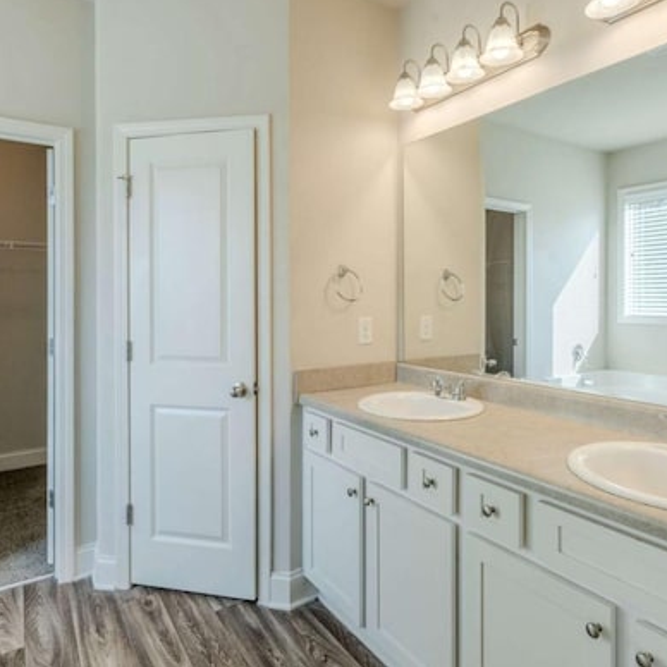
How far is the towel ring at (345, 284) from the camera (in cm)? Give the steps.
Edges: (330, 277), (361, 297)
Physical size ≈ 17.2 cm
Apparent size = √((361 − 330)² + (297 − 277)²) = 37 px
Focal length ≈ 530 px
Depth = focal length × physical size ÷ apparent size = 530 × 17.2 ÷ 37 = 246.4 cm
